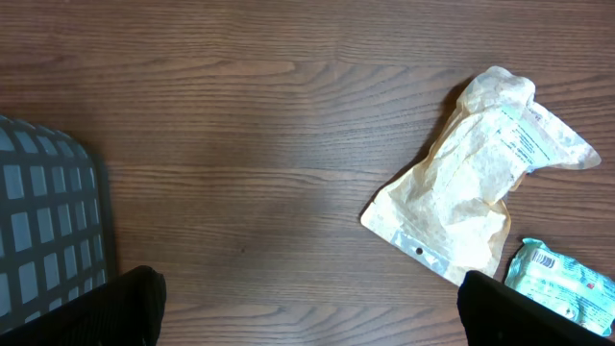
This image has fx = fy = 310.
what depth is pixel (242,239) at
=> 365 mm
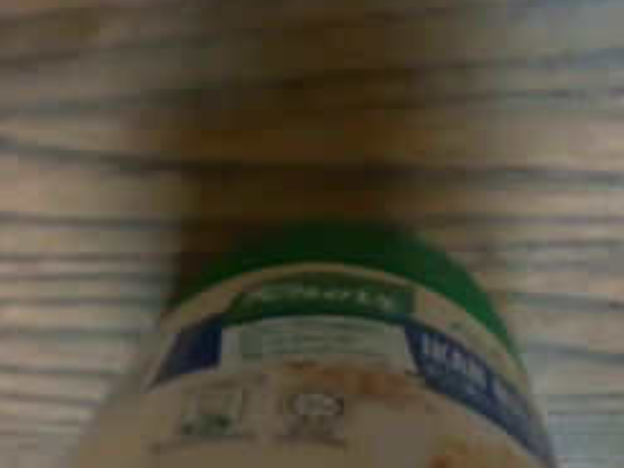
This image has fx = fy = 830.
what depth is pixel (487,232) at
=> 139 mm
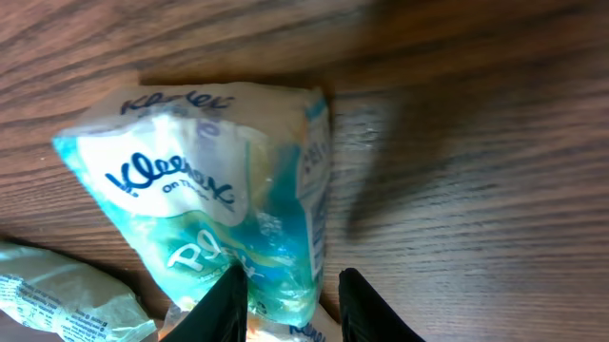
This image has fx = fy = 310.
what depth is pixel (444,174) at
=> 78 mm
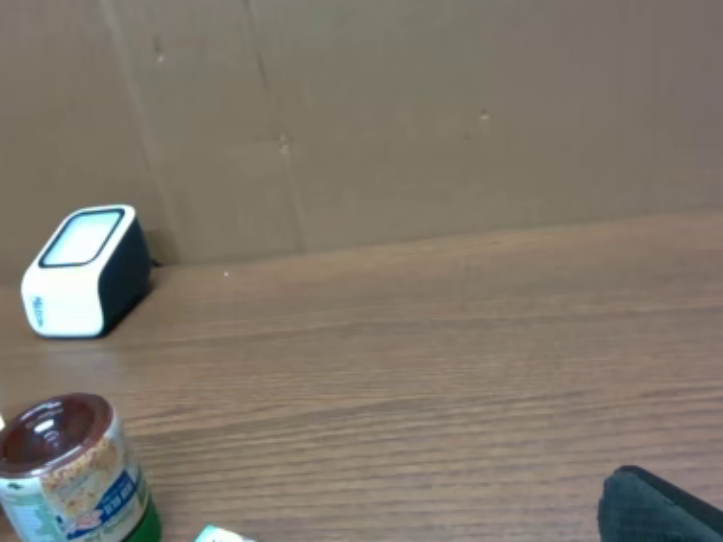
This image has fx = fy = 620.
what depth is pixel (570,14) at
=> 535 mm
